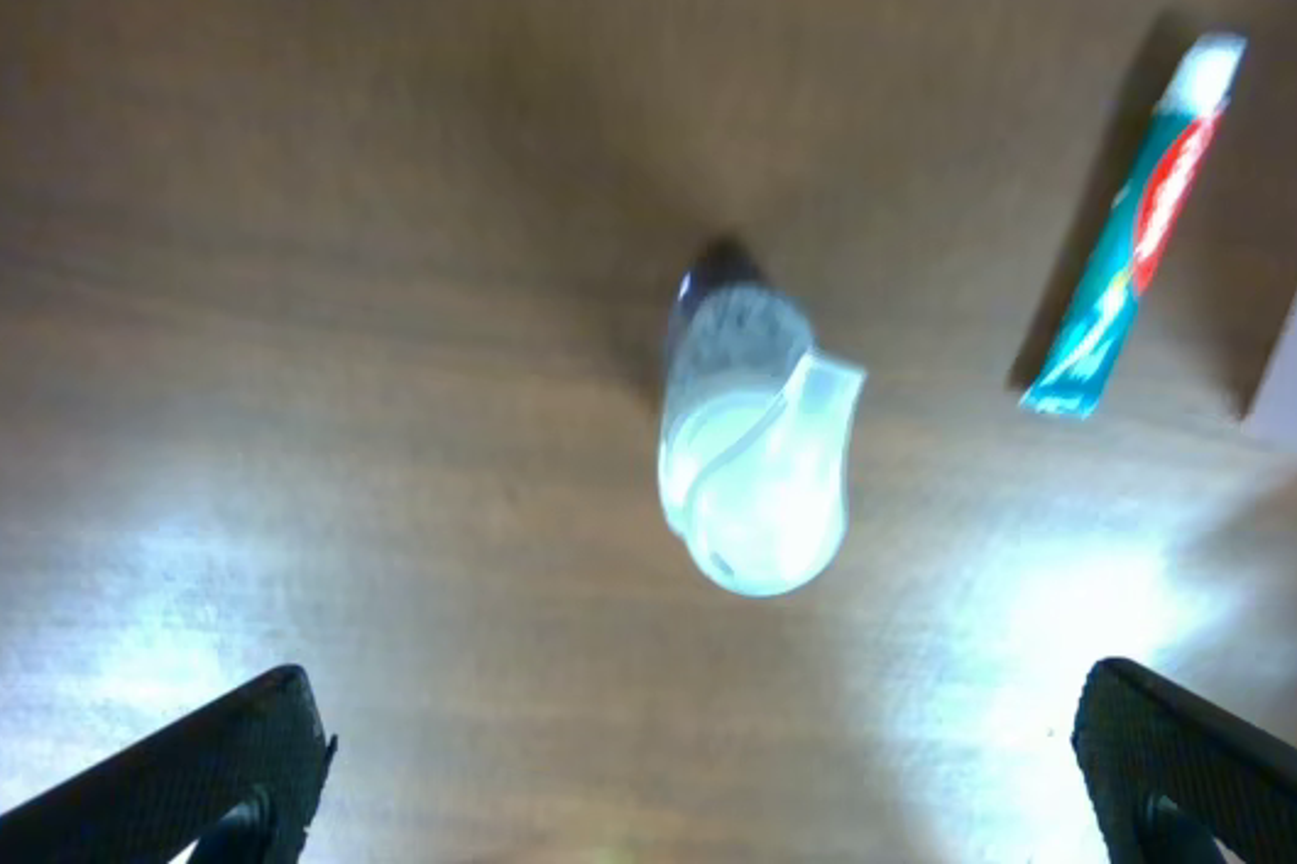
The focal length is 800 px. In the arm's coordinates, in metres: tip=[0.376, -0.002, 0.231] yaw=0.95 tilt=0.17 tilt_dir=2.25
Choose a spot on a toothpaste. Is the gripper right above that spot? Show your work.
Toothpaste: at (1124, 263)
Spot straight below the gripper: (686, 411)
Gap right in the image ≈ 0.172 m
Gap up in the image ≈ 0.032 m
Image right, in the arm's axes = (cos(yaw), sin(yaw)) = (cos(0.95), sin(0.95)) = (0.582, 0.813)
Image up, in the arm's axes = (-sin(yaw), cos(yaw)) = (-0.813, 0.582)
Move = gap right × image right + gap up × image up = 0.172 × (0.582, 0.813) + 0.032 × (-0.813, 0.582) = (0.074, 0.158) m
New position = tip + move = (0.376, -0.002) + (0.074, 0.158) = (0.450, 0.156) m
Distance to move = √(0.074² + 0.158²) = 0.174 m
Lined up (within 0.02 m)? 0.174 ≥ 0.02, so no
